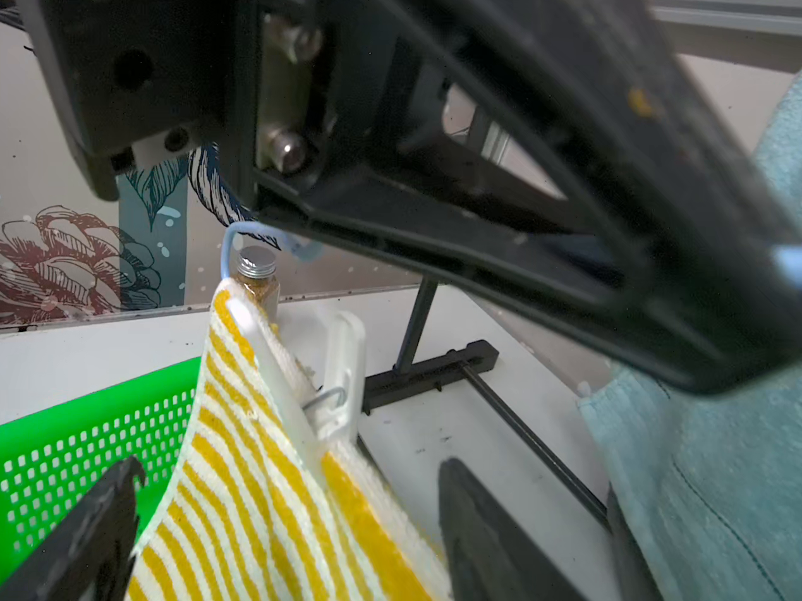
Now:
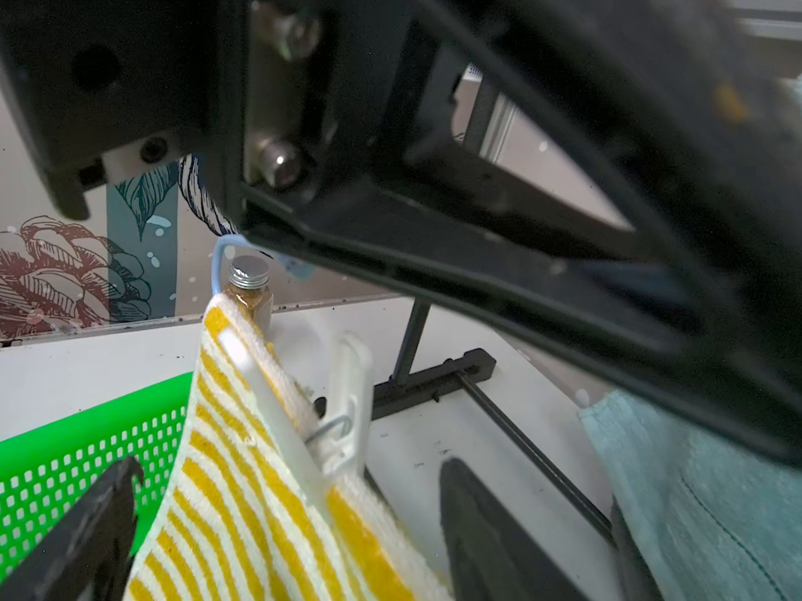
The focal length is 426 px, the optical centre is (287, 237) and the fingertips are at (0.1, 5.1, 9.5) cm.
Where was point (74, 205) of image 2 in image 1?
[107, 187]
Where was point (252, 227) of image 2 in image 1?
[262, 209]
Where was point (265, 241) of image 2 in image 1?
[273, 221]
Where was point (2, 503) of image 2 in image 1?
[23, 475]
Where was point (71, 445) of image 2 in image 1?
[88, 422]
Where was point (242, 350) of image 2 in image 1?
[246, 314]
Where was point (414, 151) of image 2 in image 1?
[407, 141]
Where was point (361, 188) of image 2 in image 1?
[358, 173]
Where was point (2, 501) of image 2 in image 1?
[23, 473]
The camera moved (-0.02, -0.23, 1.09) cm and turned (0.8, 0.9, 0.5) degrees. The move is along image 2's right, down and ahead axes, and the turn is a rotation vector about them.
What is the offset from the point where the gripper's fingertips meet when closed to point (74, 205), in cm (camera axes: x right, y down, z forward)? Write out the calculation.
Match in image 1: (107, 187)
Lens distortion: small
With the camera's turn undone = (107, 187) rotated by (-0.8, -0.9, -0.5) degrees = (99, 194)
Disparity in x = 99 − 74 = 25 px
Pixels from centre = 99 − 287 = -188 px
Depth = (focal length × move right − pixels from centre × move ahead) ÷ disparity = (426 × (-0.02) − (-188) × 1.09) ÷ 25 = (-8.52 − (-204.92)) ÷ 25 = 196.4 ÷ 25 = 7.9 cm
Right of the camera = (x − centre x) × depth ÷ focal length = (74 − 287) × 7.9 ÷ 426 = -4.0 cm
Down from the camera = (y − centre y) × depth ÷ focal length = (205 − 237) × 7.9 ÷ 426 = -0.6 cm
Offset = (right, down, depth) − fingertips = (-4.0, -0.6, 7.9) − (0.1, 5.1, 9.5) = (-4.1, -5.7, -1.6) cm
Is that point where the fingertips would close? no
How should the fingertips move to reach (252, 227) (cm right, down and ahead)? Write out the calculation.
Match in image 1: (262, 209)
Lens distortion: small, but non-square pixels can throw off triangulation
Depth by eye ≈ 8.1 cm
Right of the camera = (x − centre x) × depth ÷ focal length = (252 − 287) × 8.1 ÷ 426 = -0.7 cm
Down from the camera = (y − centre y) × depth ÷ focal length = (227 − 237) × 8.1 ÷ 426 = -0.2 cm
Offset = (right, down, depth) − fingertips = (-0.7, -0.2, 8.1) − (0.1, 5.1, 9.5) = (-0.8, -5.3, -1.4) cm
Is that point where the fingertips would close? no
